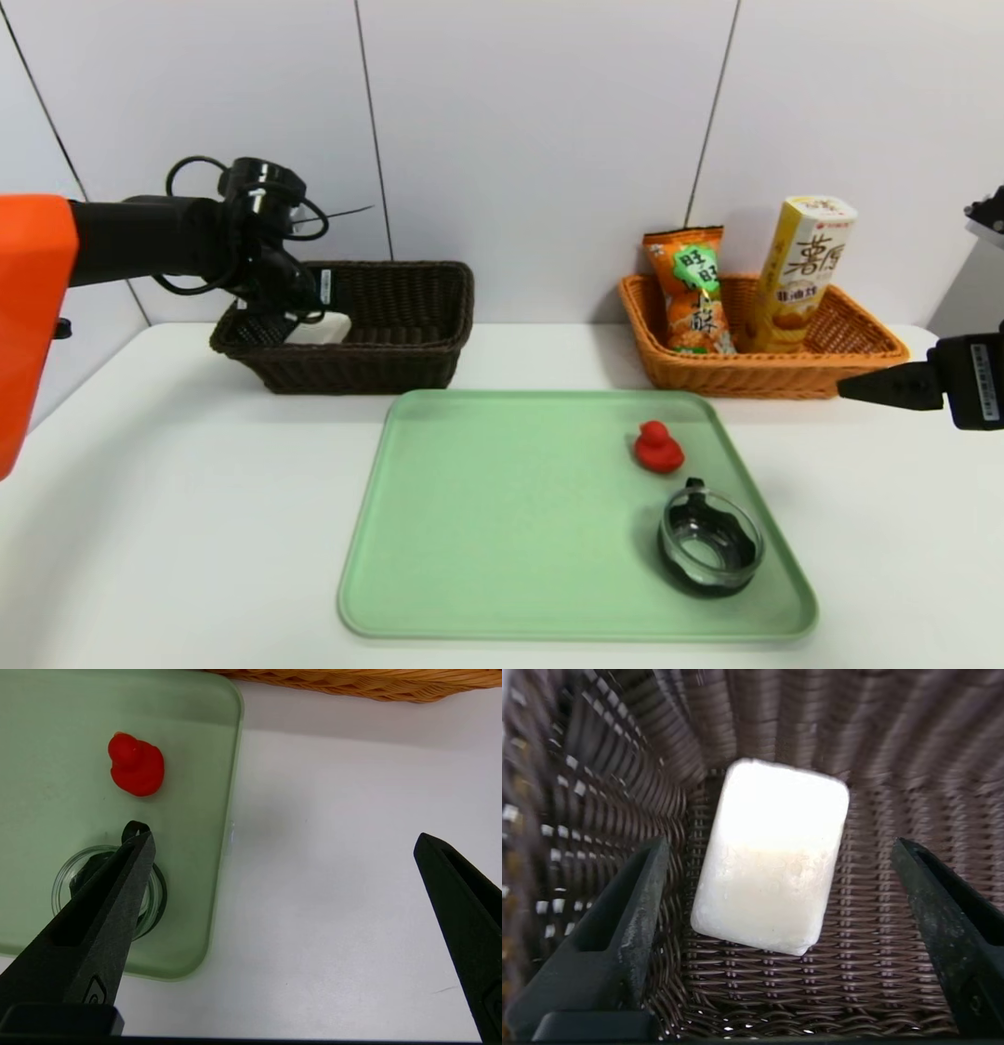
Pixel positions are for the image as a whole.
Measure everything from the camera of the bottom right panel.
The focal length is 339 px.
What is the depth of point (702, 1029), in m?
0.165
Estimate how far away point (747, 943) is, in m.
0.155
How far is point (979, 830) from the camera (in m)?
0.190
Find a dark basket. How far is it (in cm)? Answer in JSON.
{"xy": [944, 773], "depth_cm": 18.1}
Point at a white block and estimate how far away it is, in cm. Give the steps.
Location: (769, 857)
Endpoints: (750, 946), (791, 767)
Span in the image = sqrt((791 - 750)^2 + (946 - 767)^2) = 184 px
Physical span: about 8.6 cm
Depth = focal length * physical span / span in the image = 339 * 8.6 / 184 = 15.8 cm
